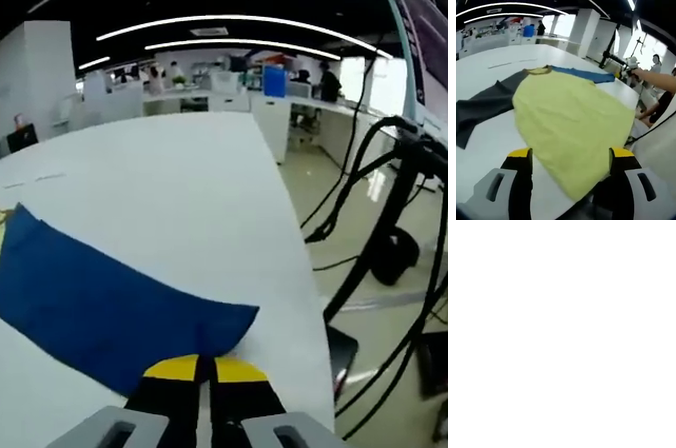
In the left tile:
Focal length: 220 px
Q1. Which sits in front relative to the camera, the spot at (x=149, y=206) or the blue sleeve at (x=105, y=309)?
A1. The blue sleeve at (x=105, y=309).

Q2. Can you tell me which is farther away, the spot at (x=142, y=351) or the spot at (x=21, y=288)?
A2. The spot at (x=21, y=288).

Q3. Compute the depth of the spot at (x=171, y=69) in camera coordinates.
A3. 4448 mm.

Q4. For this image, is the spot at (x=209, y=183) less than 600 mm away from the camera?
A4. Yes.

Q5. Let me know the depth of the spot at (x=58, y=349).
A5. 117 mm.

